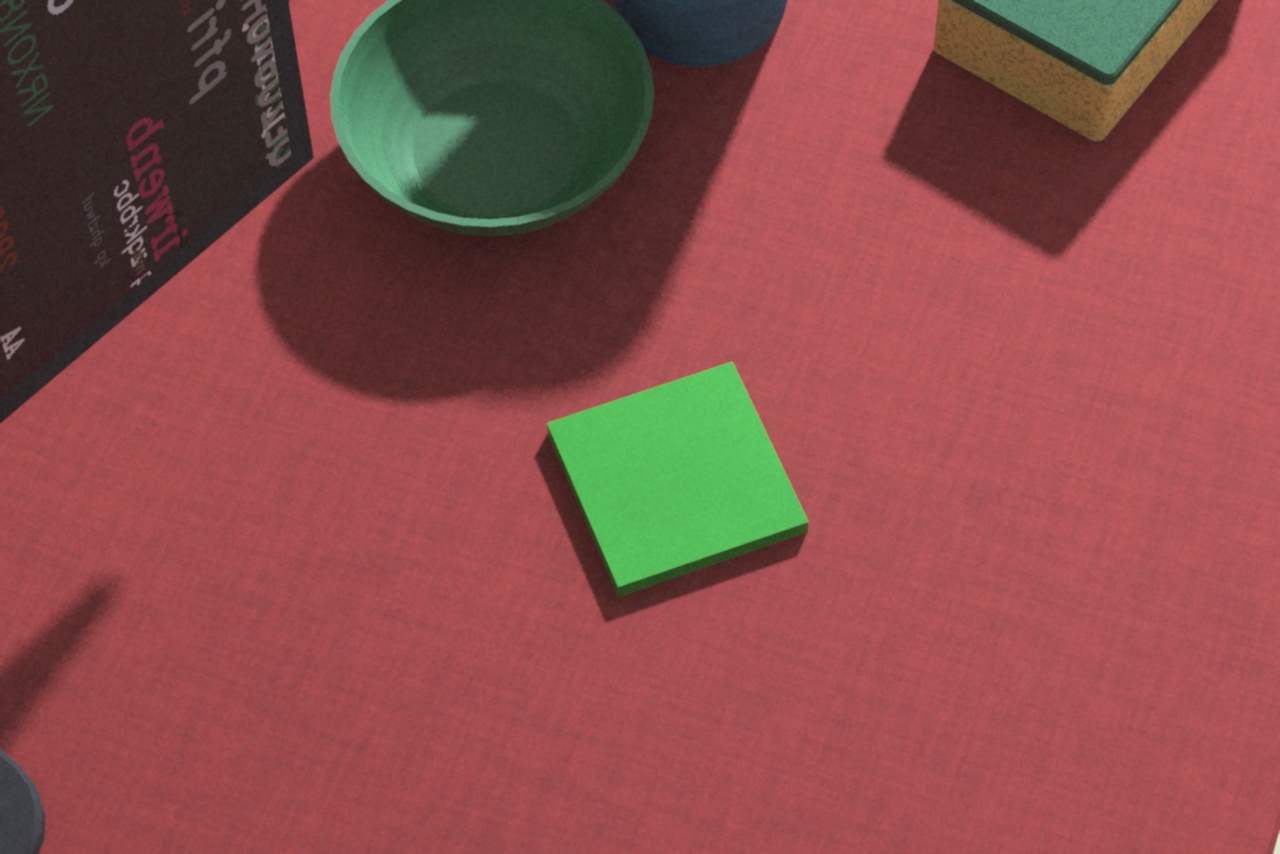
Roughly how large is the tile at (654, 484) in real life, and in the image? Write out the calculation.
Real span ≈ 6.6 cm
Edges: (581, 510), (771, 445)
Apparent span = √((771 − 581)² + (510 − 445)²) = 201 px
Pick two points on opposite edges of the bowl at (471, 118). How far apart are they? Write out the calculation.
Real span ≈ 10.8 cm
Edges: (331, 118), (650, 118)
Apparent span = 650 − 331 = 319 px
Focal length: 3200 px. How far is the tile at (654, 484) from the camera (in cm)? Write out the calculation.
Distance = focal length × real span / apparent span = 3200 × 6.6 / 201 = 105.1 cm
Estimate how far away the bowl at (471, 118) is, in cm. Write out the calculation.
Distance = focal length × real span / apparent span = 3200 × 10.8 / 319 = 108.3 cm
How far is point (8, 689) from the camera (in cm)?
101.3
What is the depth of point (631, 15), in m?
1.126
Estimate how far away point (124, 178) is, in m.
0.941
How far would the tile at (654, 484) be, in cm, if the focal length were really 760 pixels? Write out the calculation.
Distance = focal length × real span / apparent span = 760 × 6.6 / 201 = 25.0 cm
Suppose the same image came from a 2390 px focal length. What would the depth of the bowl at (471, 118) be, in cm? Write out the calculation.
Distance = focal length × real span / apparent span = 2390 × 10.8 / 319 = 80.9 cm
